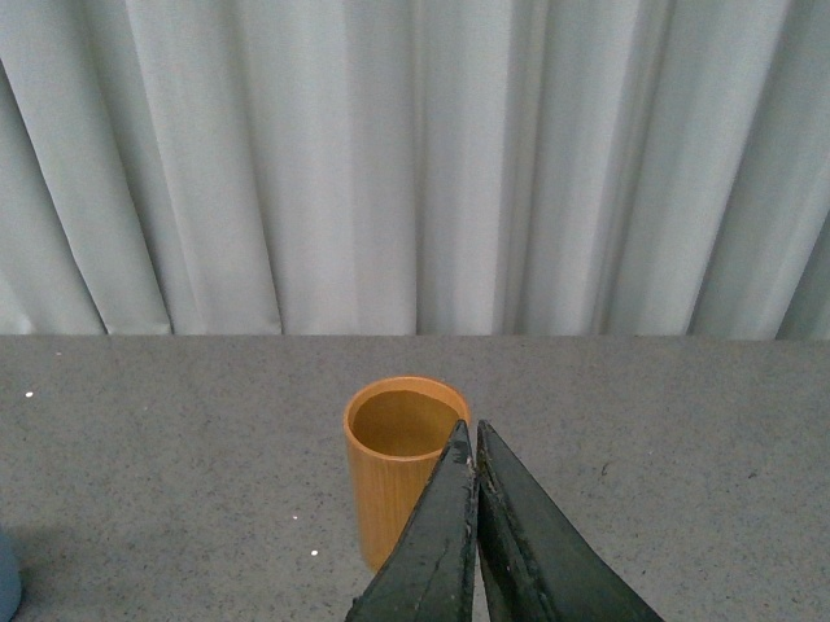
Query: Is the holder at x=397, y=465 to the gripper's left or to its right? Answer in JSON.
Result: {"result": "left"}
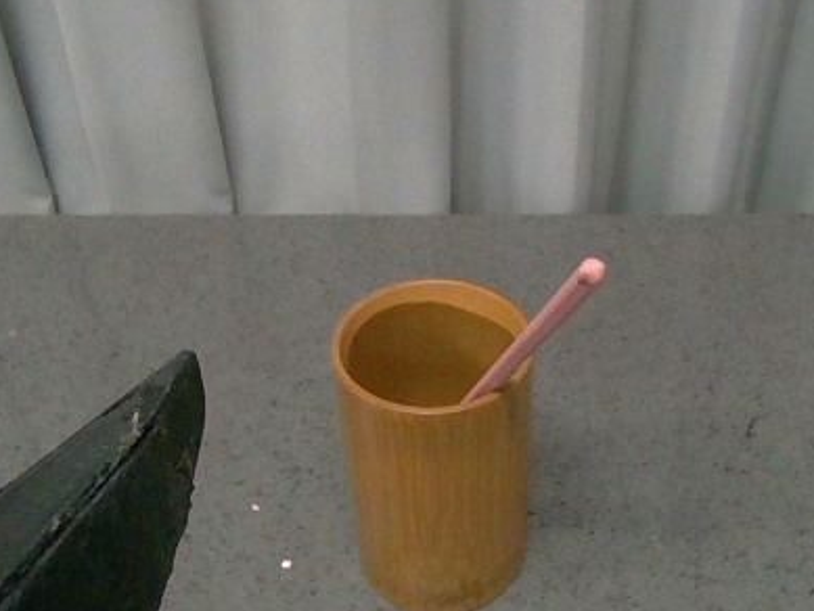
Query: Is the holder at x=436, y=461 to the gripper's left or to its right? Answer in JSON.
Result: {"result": "left"}
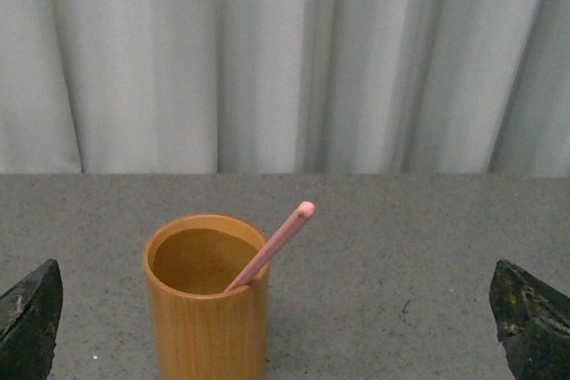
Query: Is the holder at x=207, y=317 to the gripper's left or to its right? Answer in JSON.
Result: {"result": "left"}
